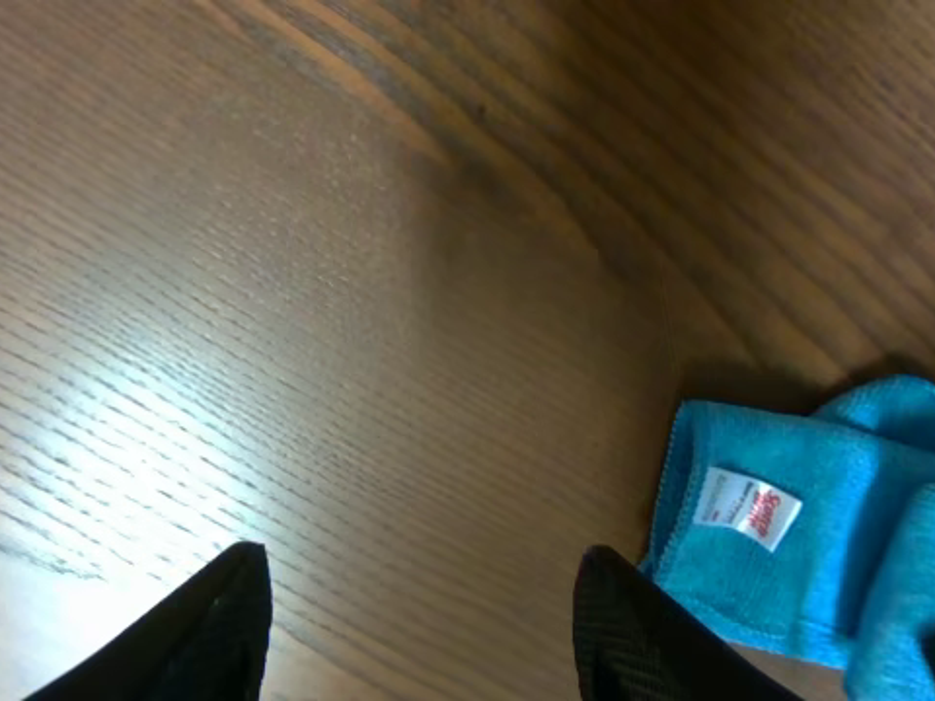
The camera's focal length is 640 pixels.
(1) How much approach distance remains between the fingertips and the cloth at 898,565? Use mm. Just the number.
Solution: 84
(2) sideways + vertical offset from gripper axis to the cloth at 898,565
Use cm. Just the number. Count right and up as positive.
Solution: +16.0, -8.2
